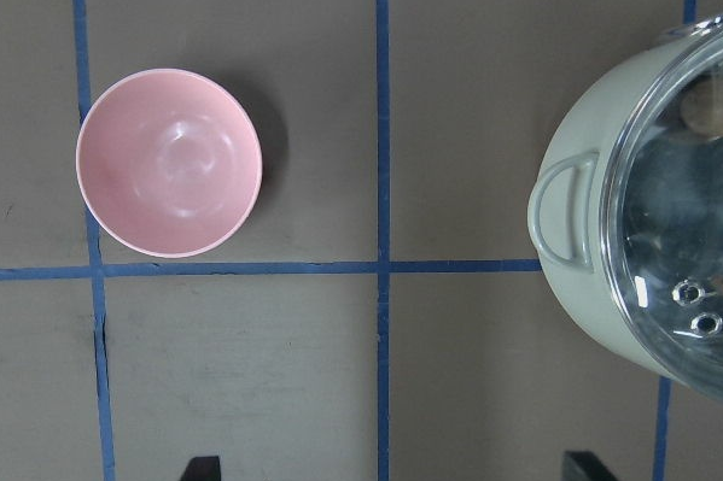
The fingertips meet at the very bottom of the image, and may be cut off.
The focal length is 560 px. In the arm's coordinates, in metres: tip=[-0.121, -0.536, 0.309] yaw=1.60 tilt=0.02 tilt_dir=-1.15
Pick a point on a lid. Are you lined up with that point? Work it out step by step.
Lid: at (663, 204)
Where the gripper would land: (365, 294)
Error right in the image ≈ 0.222 m
Error up in the image ≈ 0.073 m
Image right, in the arm's axes = (cos(yaw), sin(yaw)) = (cos(1.60), sin(1.60)) = (-0.029, 1.000)
Image up, in the arm's axes = (-sin(yaw), cos(yaw)) = (-1.000, -0.029)
Move = error right * image right + error up * image up = 0.222 * (-0.029, 1.000) + 0.073 * (-1.000, -0.029) = (-0.079, 0.220) m
New position = tip + move = (-0.121, -0.536) + (-0.079, 0.220) = (-0.200, -0.316) m
Length of the move = sqrt((-0.079)^2 + 0.220^2) = 0.234 m
Lined up (within 0.02 m)? 0.234 >= 0.02, so no
